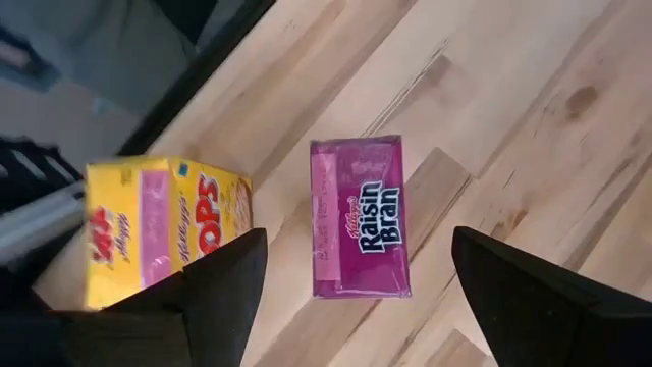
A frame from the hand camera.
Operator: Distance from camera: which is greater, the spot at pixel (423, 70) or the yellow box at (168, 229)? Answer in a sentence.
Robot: Of the spot at pixel (423, 70) and the yellow box at (168, 229), the camera is farther from the spot at pixel (423, 70).
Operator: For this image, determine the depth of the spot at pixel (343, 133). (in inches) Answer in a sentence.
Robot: The camera sees the spot at pixel (343, 133) at a depth of 10.8 inches.
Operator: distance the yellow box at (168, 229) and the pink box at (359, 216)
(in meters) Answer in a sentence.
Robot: Measured point to point, the yellow box at (168, 229) and the pink box at (359, 216) are 0.089 meters apart.
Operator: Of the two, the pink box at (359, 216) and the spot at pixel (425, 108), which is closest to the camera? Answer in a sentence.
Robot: In this photo, of the pink box at (359, 216) and the spot at pixel (425, 108), the one closer to the camera is the pink box at (359, 216).
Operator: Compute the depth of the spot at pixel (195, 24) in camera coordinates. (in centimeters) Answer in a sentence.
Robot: Looking through the camera, the spot at pixel (195, 24) is about 29.2 centimeters away.
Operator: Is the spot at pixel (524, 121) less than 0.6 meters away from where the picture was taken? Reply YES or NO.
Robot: YES.
